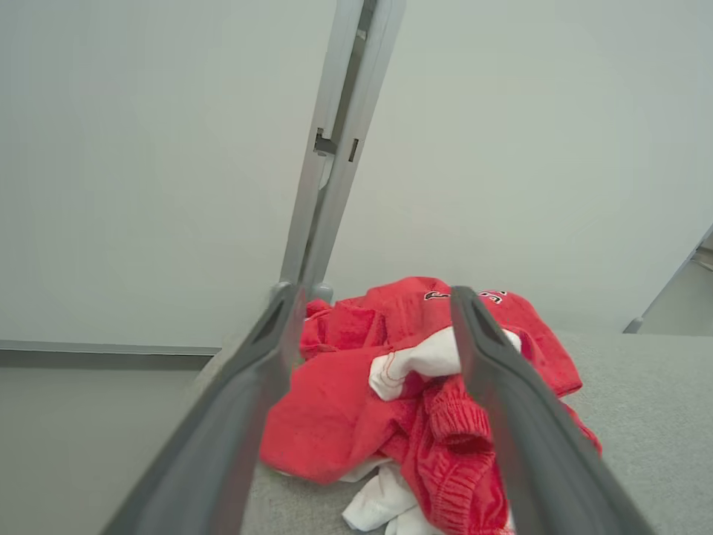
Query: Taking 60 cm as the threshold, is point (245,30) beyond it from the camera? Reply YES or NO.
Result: NO
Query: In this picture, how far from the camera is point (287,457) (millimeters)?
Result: 219 mm
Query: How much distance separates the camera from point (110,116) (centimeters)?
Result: 48.1 cm
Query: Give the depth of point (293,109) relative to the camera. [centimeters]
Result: 53.1 cm
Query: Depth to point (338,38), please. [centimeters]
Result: 50.1 cm
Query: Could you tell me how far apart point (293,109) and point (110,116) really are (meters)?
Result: 0.236 m
